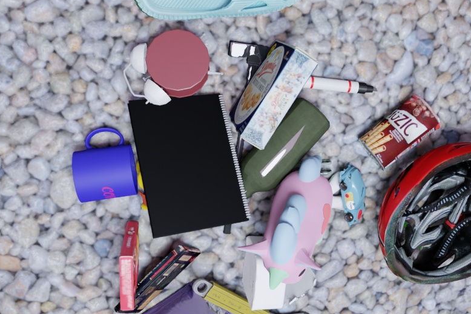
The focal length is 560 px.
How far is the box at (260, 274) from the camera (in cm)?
94.5
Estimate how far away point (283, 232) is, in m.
0.781
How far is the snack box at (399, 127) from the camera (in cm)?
93.0
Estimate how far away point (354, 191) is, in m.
0.941
